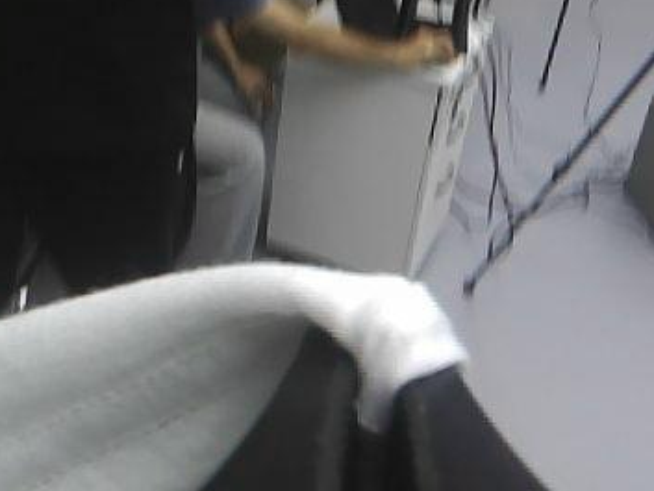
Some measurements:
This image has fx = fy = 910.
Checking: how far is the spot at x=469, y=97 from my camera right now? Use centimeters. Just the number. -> 223.2
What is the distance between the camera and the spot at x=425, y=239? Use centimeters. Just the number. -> 236.0
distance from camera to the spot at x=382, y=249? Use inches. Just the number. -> 88.9
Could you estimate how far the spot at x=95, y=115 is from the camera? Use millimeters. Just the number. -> 1084
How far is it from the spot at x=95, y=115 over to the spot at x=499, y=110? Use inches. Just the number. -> 89.3
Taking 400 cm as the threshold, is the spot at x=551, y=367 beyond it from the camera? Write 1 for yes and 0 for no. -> 0
